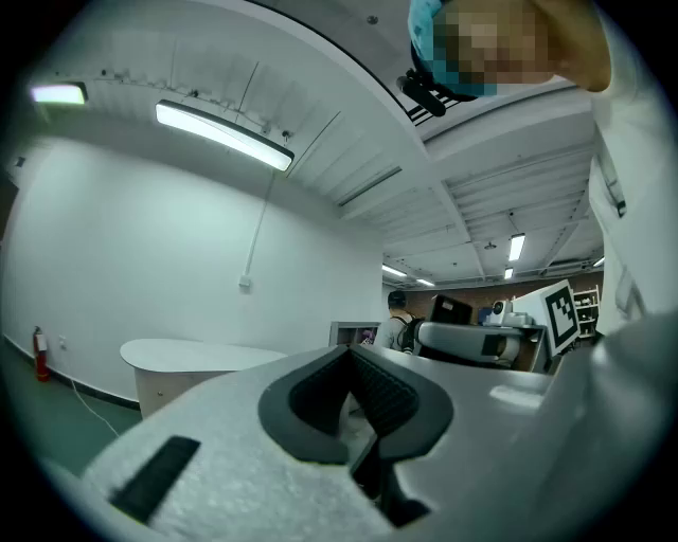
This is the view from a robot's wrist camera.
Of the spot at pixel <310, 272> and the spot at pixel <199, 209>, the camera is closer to the spot at pixel <199, 209>.
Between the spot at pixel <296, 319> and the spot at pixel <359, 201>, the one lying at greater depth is the spot at pixel <359, 201>.
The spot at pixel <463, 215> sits 6.4 ft from the camera.
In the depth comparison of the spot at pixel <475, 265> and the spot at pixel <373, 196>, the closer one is the spot at pixel <373, 196>.
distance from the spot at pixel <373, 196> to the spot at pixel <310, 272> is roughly 3.8 ft
